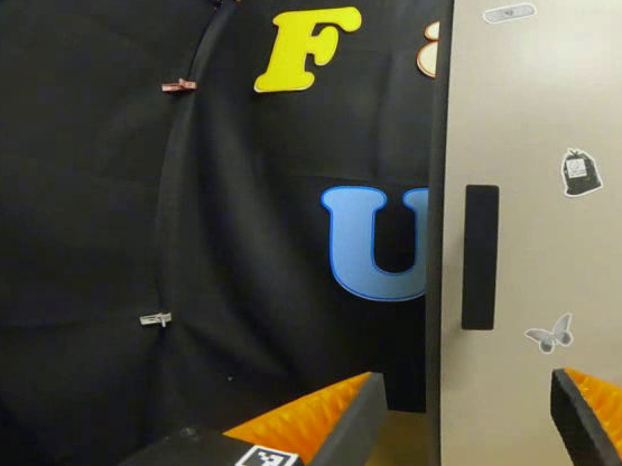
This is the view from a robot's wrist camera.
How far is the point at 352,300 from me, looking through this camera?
88.3 centimetres.
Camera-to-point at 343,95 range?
88.6 centimetres.
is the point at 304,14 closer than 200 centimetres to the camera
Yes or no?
Yes.
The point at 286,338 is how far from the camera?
94.1 centimetres.
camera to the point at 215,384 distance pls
104.6 centimetres.
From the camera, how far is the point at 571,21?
25.3 centimetres.
